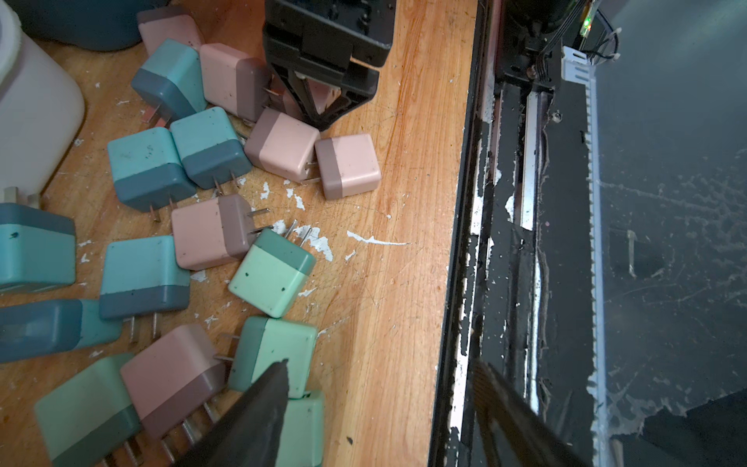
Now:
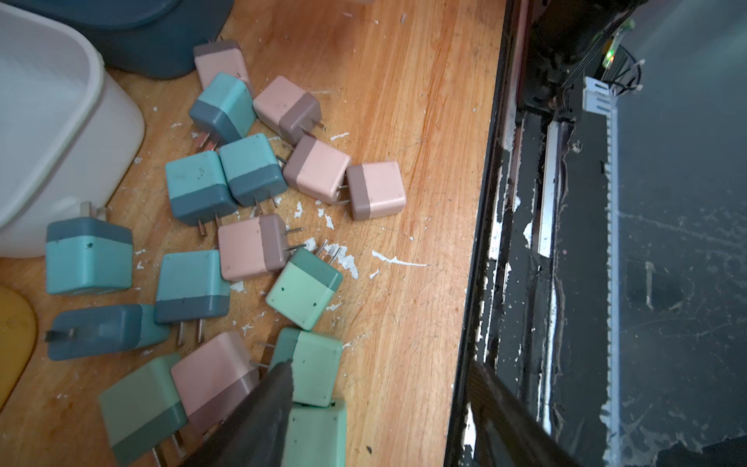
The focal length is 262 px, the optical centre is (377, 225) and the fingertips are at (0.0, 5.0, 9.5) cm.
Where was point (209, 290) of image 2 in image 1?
[162, 280]
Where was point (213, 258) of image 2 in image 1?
[166, 244]
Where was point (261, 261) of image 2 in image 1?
[221, 245]
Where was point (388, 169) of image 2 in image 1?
[360, 142]
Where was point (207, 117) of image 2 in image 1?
[152, 88]
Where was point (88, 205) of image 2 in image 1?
[15, 191]
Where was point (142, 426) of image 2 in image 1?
[87, 435]
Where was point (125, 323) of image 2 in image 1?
[59, 320]
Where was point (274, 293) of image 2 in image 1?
[237, 279]
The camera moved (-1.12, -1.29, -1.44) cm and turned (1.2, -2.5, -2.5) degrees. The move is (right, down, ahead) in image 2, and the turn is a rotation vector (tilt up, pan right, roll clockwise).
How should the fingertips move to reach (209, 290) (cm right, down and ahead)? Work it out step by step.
Match in image 1: (162, 280)
Lens distortion: small
Corrected for the turn = (162, 280) rotated by (-1.2, 2.5, 2.5) degrees = (177, 275)
Parallax in x = 177 − 209 = -32 px
Pixels from centre = 177 − 377 = -200 px
Depth = (focal length × move right − pixels from centre × move ahead) ÷ parallax = (262 × (-1.12) − (-200) × (-1.44)) ÷ (-32) = (-293.44 − 288) ÷ (-32) = -581.44 ÷ (-32) = 18.2 cm
Right of the camera ≈ -11.7 cm
Down from the camera ≈ 4.2 cm
Offset = (right, down, depth) − fingertips = (-11.7, 4.2, 18.2) − (0.0, 5.0, 9.5) = (-11.7, -0.8, 8.7) cm
Between the fingers? no
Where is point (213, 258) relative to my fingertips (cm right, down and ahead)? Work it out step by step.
Match in image 1: (166, 244)
Lens distortion: small
Corrected for the turn = (166, 244) rotated by (-1.2, 2.5, 2.5) degrees = (183, 240)
Parallax in x = 183 − 213 = -30 px
Pixels from centre = 183 − 377 = -194 px
Depth = (focal length × move right − pixels from centre × move ahead) ÷ parallax = (262 × (-1.12) − (-194) × (-1.44)) ÷ (-30) = (-293.44 − 279.36) ÷ (-30) = -572.8 ÷ (-30) = 19.1 cm
Right of the camera ≈ -12.0 cm
Down from the camera ≈ 2.2 cm
Offset = (right, down, depth) − fingertips = (-12.0, 2.2, 19.1) − (0.0, 5.0, 9.5) = (-12.0, -2.8, 9.6) cm
Between the fingers? no
